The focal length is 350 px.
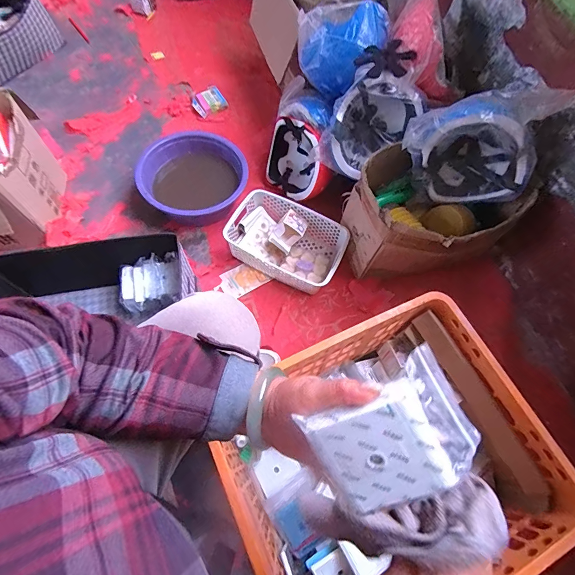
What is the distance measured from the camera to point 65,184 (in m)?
1.05

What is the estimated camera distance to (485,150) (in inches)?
32.64

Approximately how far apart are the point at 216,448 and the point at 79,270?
1.956ft

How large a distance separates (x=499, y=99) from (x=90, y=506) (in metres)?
0.85

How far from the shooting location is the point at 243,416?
0.32 meters

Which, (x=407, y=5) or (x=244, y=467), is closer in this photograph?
(x=244, y=467)

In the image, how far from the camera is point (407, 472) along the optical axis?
10.51 inches

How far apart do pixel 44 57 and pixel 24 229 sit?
78.8cm

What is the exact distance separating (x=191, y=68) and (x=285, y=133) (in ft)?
1.84

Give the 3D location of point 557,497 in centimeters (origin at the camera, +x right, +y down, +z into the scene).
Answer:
(40.7, 31.6, 53.2)

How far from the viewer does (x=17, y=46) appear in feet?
3.85

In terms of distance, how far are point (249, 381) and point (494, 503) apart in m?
0.25

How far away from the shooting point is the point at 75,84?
4.067 feet

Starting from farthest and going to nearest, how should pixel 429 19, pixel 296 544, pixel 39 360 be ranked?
pixel 429 19 > pixel 296 544 > pixel 39 360

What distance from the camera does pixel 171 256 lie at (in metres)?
0.85

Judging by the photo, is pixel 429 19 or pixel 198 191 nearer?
pixel 429 19

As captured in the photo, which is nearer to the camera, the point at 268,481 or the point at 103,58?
the point at 268,481

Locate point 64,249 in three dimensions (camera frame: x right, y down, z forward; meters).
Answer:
(-0.487, -0.083, 0.770)

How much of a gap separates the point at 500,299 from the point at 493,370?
1.303 feet

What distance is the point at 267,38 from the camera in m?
1.04

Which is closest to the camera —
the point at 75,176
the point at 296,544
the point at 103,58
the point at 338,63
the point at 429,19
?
the point at 296,544

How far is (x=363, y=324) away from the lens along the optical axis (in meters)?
0.60

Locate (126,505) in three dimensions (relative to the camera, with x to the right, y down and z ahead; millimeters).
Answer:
(-116, 158, 255)
